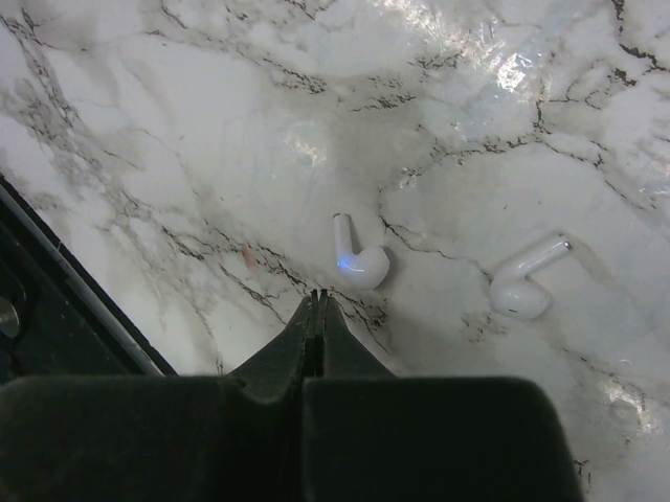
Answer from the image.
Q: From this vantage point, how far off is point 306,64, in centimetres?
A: Close to 16.0 cm.
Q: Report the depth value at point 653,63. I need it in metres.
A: 0.114 m, roughly.
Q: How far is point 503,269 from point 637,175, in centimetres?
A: That's roughly 4.8 cm.
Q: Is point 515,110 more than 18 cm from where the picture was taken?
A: No.
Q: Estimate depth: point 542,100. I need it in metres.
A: Close to 0.128 m.
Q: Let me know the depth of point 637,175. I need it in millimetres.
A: About 121 mm from the camera.
